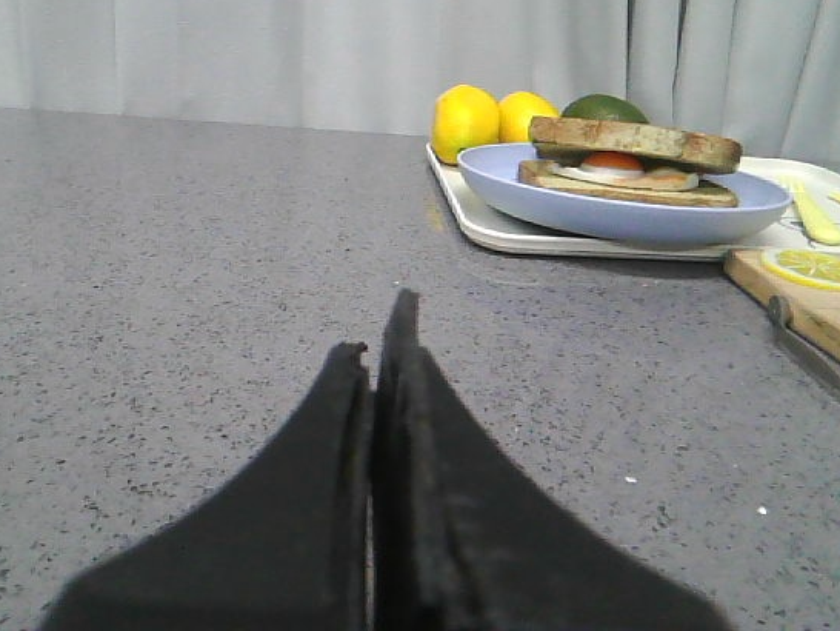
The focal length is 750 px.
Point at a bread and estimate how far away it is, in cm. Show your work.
Position in the image: (565, 139)
Edge pixels: (532, 137), (740, 153)
Apparent span = √((740 - 532)² + (153 - 137)²) = 209 px
Physical span ≈ 13.7 cm
Distance from the camera = focal length · physical span / apparent span = 750 · 13.7 / 209 = 49.2 cm
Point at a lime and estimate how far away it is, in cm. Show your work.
Position in the image: (593, 106)
Edge pixels: (569, 104), (639, 110)
Apparent span = √((639 - 569)² + (110 - 104)²) = 70 px
Physical span ≈ 6.1 cm
Distance from the camera = focal length · physical span / apparent span = 750 · 6.1 / 70 = 65.4 cm
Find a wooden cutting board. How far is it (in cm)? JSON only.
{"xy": [839, 322], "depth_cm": 37.2}
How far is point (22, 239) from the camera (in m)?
0.444
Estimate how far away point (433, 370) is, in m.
0.109
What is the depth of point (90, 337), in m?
0.340
